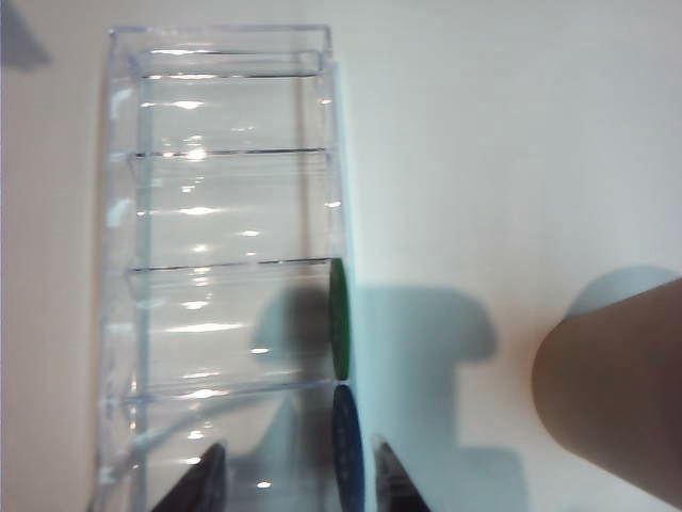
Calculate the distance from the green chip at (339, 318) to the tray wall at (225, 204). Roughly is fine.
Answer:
0.06m
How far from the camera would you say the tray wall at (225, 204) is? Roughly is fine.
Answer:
0.18m
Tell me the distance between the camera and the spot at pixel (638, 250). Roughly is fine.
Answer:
0.19m
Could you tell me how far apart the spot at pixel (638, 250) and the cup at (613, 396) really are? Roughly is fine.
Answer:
0.09m
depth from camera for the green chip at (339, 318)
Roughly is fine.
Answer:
0.15m
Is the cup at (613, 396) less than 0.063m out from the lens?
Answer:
No
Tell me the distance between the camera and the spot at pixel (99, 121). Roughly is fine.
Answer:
0.18m
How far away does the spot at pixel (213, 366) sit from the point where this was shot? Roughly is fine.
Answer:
0.16m
